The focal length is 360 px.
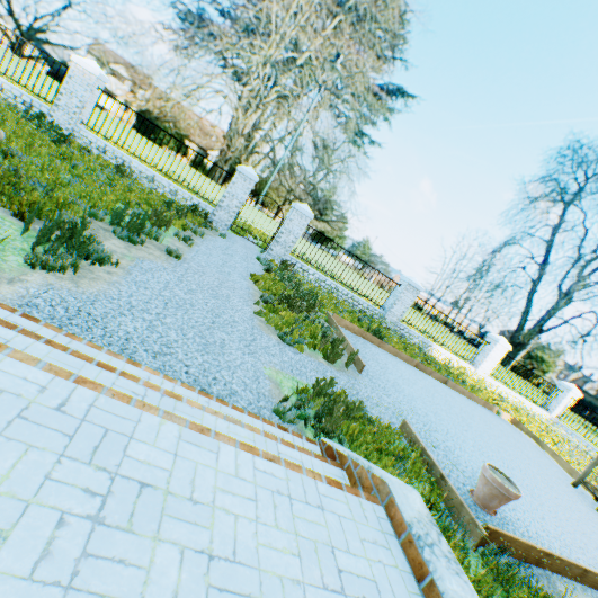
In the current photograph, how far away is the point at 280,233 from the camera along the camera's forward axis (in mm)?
13445

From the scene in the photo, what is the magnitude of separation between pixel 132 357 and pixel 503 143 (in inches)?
2818

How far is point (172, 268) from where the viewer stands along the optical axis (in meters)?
6.26

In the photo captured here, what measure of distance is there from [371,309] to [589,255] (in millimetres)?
62469

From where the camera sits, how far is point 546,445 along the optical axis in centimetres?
1070

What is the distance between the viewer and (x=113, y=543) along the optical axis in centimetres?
129

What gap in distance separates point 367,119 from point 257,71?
65.2ft

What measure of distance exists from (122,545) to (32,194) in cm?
531

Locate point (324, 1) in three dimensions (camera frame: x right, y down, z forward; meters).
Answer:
(3.91, -44.44, 53.43)

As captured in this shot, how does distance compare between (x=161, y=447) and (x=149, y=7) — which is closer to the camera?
(x=161, y=447)

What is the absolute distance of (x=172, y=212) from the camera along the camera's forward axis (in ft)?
33.1

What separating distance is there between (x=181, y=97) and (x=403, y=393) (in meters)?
64.1

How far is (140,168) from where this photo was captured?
1212 cm

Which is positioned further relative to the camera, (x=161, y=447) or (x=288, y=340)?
(x=288, y=340)

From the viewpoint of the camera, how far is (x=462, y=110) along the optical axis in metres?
59.0

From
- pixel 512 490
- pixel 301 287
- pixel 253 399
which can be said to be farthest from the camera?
pixel 301 287

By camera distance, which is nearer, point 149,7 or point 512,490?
point 512,490

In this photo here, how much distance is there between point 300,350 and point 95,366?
4.22 metres

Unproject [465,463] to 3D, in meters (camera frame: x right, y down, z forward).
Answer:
(2.59, 2.55, 5.58)

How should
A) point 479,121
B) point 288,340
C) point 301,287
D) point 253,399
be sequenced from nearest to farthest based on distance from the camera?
point 253,399 → point 288,340 → point 301,287 → point 479,121

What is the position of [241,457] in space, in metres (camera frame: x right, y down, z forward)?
(-0.33, 0.90, 2.07)

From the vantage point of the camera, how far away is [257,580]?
147 centimetres

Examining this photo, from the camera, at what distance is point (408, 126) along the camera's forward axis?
61889mm
